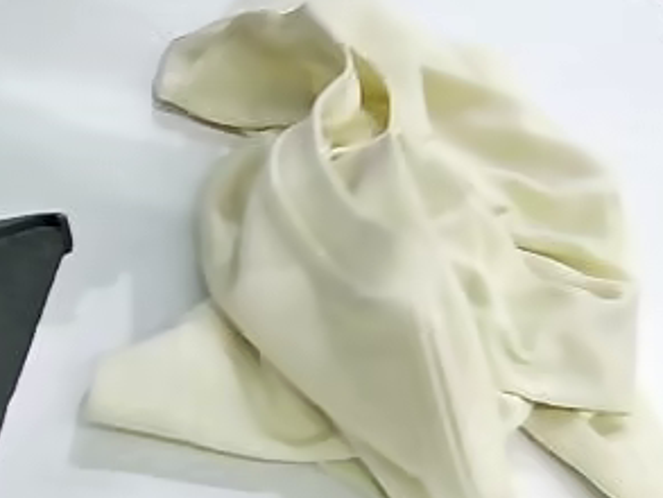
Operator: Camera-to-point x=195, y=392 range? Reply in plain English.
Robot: Depth: 20.7 cm.
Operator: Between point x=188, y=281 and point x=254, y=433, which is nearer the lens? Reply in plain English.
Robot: That's point x=254, y=433.
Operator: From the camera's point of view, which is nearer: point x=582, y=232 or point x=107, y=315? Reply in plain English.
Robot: Pretty sure it's point x=107, y=315.
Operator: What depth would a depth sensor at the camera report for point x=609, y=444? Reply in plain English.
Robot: About 24.1 cm.
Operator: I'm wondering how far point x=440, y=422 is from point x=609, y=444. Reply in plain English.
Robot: approx 9.4 cm
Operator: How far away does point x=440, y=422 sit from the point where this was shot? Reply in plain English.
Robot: Somewhere near 18.3 cm.
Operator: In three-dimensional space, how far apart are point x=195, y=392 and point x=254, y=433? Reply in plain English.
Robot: Around 2.1 cm, point to point.
